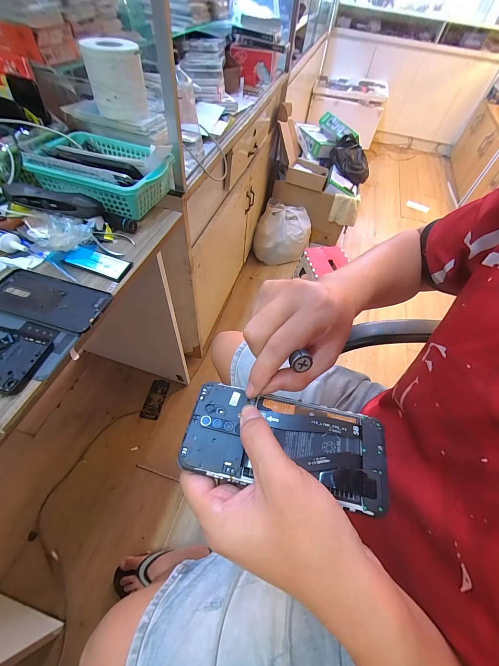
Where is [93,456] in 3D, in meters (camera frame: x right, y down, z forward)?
(-0.535, 0.424, 0.938)

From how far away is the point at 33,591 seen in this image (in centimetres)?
73.2

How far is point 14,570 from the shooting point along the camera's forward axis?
0.76 m

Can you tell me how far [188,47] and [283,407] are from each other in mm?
1205

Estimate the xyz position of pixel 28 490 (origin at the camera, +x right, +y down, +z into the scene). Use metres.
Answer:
(-0.708, 0.504, 0.878)

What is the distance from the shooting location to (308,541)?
0.16 m

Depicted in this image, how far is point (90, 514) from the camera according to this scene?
0.84 meters

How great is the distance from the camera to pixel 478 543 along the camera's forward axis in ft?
0.56

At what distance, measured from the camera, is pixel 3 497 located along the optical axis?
2.820ft

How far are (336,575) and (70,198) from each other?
567 millimetres

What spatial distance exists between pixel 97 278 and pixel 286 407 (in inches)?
14.01

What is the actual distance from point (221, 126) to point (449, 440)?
3.031 feet

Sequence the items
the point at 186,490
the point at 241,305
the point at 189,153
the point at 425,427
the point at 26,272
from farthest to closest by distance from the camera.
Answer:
the point at 241,305
the point at 189,153
the point at 26,272
the point at 425,427
the point at 186,490

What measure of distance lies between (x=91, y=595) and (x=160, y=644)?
0.62 metres

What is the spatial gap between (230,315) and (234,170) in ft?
2.13

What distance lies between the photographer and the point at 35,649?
58.5 centimetres

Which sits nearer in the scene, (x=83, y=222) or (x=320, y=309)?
(x=320, y=309)

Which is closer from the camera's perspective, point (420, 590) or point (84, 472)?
point (420, 590)

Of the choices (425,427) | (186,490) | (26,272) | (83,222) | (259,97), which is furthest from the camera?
(259,97)

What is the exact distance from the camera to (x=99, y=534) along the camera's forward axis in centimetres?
81.6

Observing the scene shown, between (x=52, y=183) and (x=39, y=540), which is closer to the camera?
(x=52, y=183)

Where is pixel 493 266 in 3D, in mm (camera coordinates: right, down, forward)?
(222, -61, 250)

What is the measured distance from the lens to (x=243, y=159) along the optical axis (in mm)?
964
